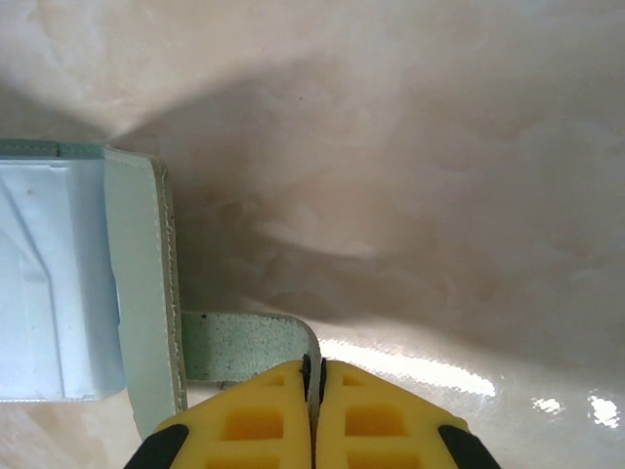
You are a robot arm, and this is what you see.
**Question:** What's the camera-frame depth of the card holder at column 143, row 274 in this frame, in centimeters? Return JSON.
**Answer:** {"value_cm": 12.1}

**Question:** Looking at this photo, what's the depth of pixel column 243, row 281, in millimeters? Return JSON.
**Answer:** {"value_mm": 132}

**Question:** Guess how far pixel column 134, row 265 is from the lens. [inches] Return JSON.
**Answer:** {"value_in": 4.8}

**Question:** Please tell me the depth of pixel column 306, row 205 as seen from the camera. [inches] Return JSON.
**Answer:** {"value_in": 4.6}

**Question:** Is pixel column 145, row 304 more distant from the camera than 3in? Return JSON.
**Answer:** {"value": true}

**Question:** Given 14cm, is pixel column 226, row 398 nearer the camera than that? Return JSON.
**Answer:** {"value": true}

